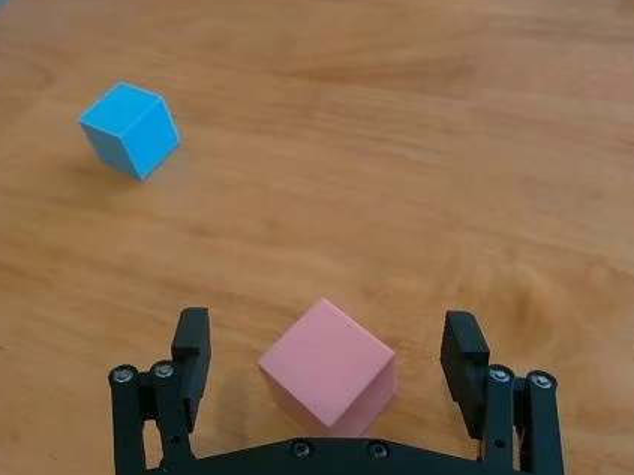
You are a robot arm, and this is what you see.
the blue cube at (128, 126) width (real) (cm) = 4.1
